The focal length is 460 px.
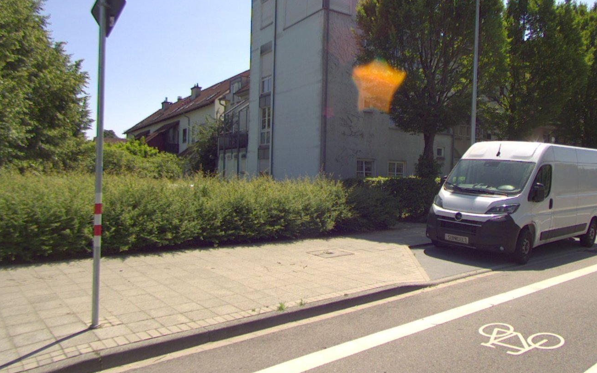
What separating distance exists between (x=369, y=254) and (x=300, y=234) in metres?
2.33

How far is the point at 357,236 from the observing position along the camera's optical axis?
1065cm

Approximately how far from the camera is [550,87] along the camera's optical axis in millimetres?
17157

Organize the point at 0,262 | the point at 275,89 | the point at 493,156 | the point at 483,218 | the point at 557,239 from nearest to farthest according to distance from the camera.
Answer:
the point at 0,262 < the point at 483,218 < the point at 493,156 < the point at 557,239 < the point at 275,89

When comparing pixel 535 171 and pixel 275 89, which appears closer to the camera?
pixel 535 171

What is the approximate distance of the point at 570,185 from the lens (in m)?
10.1

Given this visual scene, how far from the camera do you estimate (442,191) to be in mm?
9906

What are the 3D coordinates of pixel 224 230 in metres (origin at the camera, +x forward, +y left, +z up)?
(9.10, 1.47, -0.84)

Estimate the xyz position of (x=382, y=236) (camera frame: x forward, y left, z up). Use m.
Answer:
(10.78, -2.01, -1.14)

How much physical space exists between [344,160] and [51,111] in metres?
12.4

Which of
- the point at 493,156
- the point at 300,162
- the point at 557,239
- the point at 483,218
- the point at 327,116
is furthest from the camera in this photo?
the point at 300,162

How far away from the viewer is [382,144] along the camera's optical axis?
21758 mm

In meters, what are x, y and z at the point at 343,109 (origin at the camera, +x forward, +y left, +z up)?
(20.48, -2.01, 3.33)

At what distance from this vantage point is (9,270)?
632 centimetres

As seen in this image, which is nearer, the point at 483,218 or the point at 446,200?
the point at 483,218

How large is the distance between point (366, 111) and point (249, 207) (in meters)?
13.0

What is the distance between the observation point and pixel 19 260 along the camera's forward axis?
274 inches

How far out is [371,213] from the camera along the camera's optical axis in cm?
1195

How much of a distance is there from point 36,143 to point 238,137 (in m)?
11.6

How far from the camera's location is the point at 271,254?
812 cm

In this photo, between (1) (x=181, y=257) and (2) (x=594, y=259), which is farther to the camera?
(2) (x=594, y=259)

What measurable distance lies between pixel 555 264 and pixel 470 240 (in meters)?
1.61

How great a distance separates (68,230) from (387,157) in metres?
16.8
